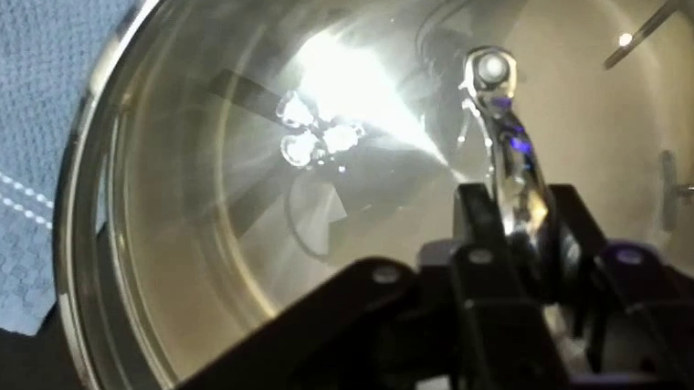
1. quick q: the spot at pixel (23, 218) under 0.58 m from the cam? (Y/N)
Y
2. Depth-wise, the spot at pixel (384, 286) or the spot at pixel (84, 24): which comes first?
the spot at pixel (384, 286)
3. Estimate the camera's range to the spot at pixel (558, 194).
approximately 0.157 m
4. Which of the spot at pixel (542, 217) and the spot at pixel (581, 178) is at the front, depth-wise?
the spot at pixel (542, 217)
